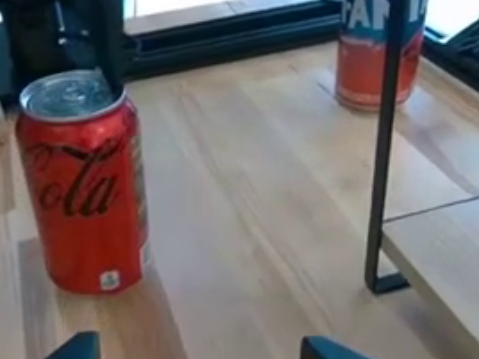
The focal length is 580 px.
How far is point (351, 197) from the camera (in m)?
0.411
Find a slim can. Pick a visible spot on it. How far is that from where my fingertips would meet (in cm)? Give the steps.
Where the fingertips would meet: at (216, 358), depth ≈ 10.9 cm
Slim can: at (75, 129), depth ≈ 28.1 cm
Forward = object depth − fingertip depth = 28.1 − 10.9 = 17.2 cm
Right of the fingertips ≈ -5.1 cm
Down from the fingertips ≈ -8.2 cm
Distance = √(forward² + right² + down²) = √(17.2² + (-5.1)² + (-8.2)²) = 19.7 cm
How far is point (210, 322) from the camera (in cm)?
33.7
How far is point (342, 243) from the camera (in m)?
0.375
